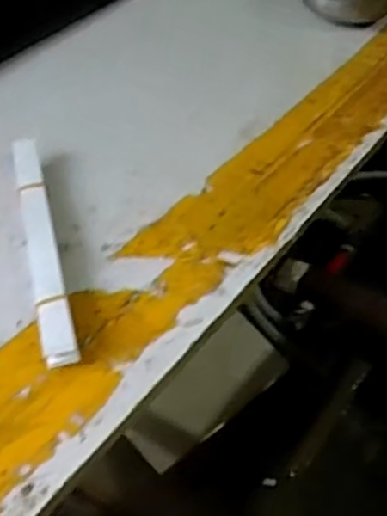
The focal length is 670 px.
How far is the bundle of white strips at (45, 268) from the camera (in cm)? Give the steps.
Edge pixels: (18, 140), (64, 365)
True span ≈ 17.7 cm
Apparent span = √((64 − 18)² + (365 − 140)²) = 230 px
Depth = focal length × true span / apparent span = 670 × 17.7 / 230 = 51.6 cm
